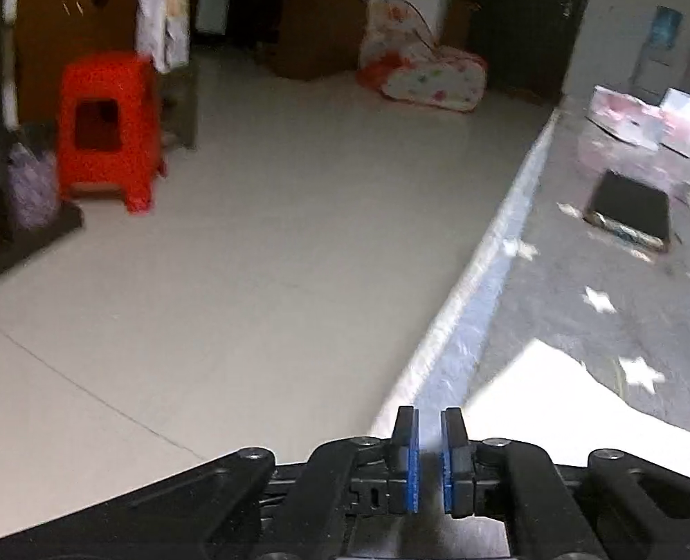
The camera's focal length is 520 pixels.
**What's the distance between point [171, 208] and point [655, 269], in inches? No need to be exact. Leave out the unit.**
65

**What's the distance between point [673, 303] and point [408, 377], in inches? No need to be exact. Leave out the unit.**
8

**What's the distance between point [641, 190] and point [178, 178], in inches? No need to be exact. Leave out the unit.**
71

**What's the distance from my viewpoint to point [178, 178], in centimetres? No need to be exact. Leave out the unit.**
194

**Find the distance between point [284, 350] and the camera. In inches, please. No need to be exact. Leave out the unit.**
48

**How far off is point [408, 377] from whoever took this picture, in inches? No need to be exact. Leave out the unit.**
9

